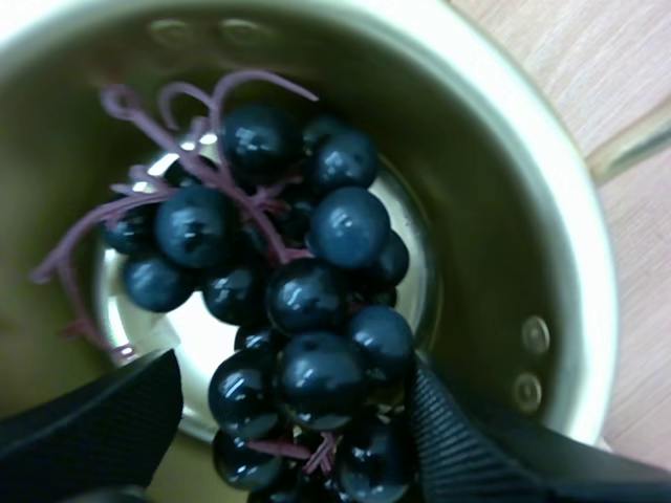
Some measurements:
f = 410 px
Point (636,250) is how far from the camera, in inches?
About 6.3 in from the camera.
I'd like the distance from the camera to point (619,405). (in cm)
I'd say 17.0 cm.
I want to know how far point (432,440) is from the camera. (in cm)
Somewhere near 9.1 cm.
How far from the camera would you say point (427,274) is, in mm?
I'd estimate 156 mm.
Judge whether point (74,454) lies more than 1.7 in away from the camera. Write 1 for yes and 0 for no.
1
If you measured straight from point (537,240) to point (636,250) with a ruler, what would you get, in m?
Approximately 0.101 m.
